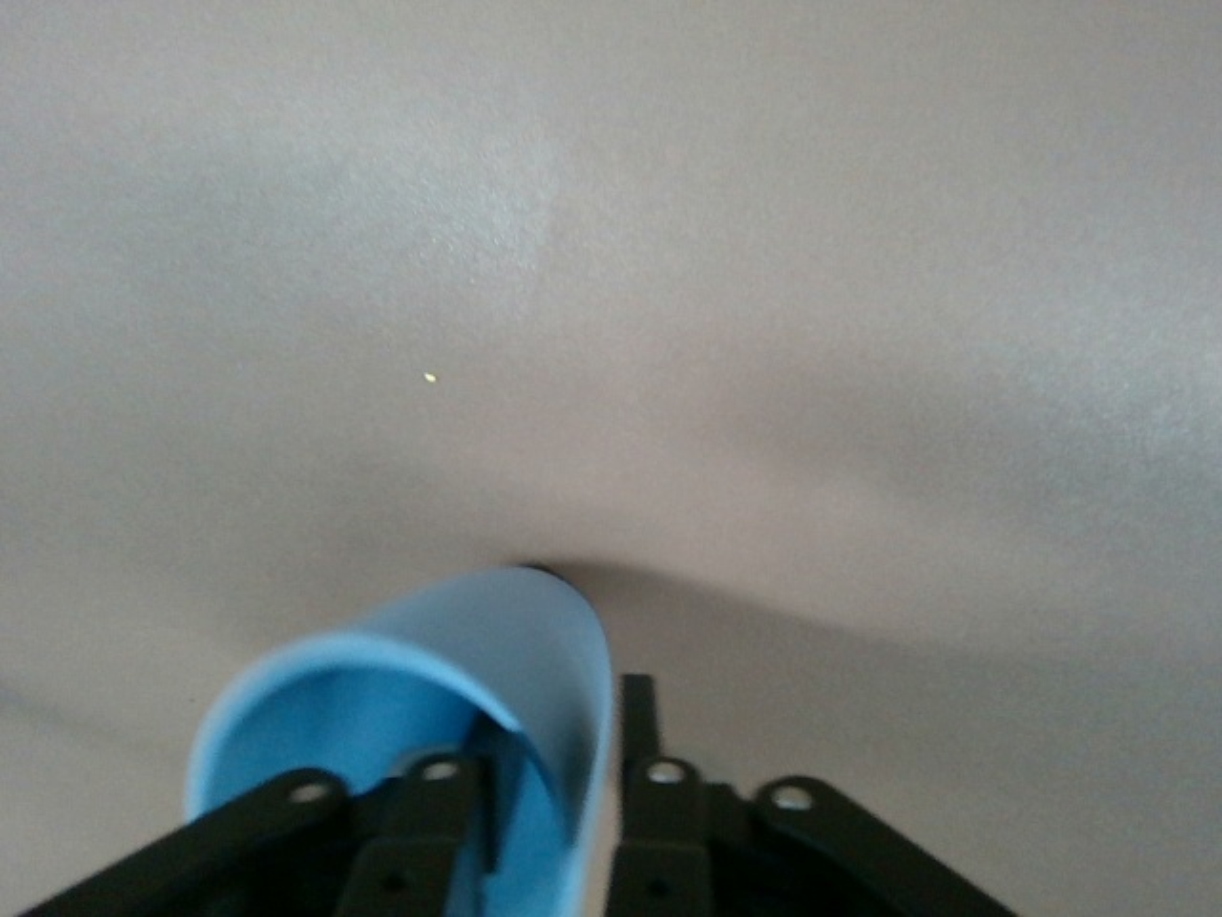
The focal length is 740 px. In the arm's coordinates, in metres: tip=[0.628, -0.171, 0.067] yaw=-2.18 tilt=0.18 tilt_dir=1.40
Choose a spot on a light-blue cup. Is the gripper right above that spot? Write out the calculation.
Light-blue cup: at (503, 644)
Going straight down, the gripper lands at: (586, 709)
Gap right in the picture ~ -0.014 m
Gap up in the picture ~ 0.024 m
Picture right, in the arm's axes = (cos(yaw), sin(yaw)) = (cos(-2.18), sin(-2.18)) = (-0.572, -0.820)
Picture up, in the arm's axes = (-sin(yaw), cos(yaw)) = (0.820, -0.572)
Move = gap right * picture right + gap up * picture up = -0.014 * (-0.572, -0.820) + 0.024 * (0.820, -0.572) = (0.028, -0.002) m
Target = tip + move = (0.628, -0.171) + (0.028, -0.002) = (0.656, -0.173) m
Length of the move = sqrt(0.028**2 + (-0.002)**2) = 0.028 m
Lined up (within 0.02 m)? 0.028 >= 0.02, so no
